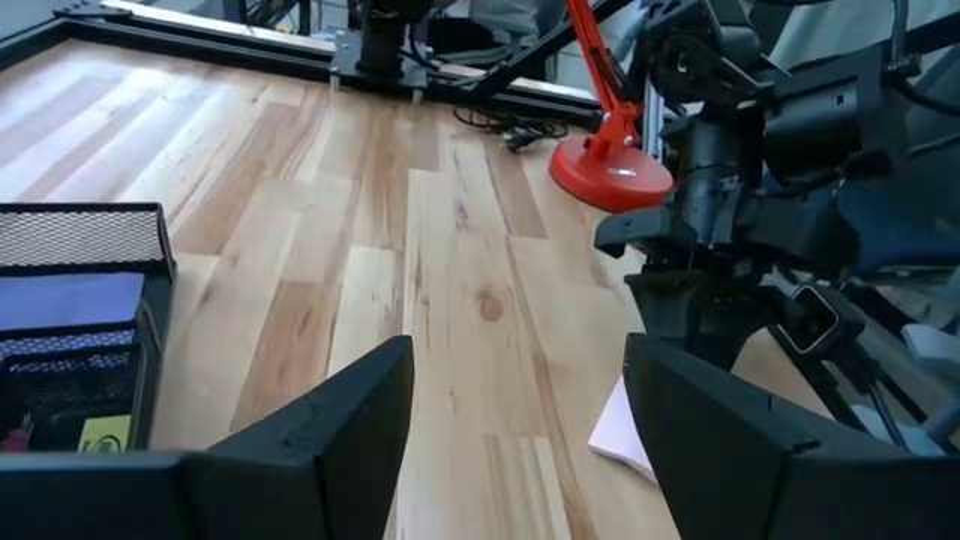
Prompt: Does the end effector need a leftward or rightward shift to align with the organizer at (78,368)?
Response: It's left for the organizer at (78,368).

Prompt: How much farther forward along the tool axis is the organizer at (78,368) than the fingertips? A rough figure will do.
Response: About 11 centimeters, forward only.

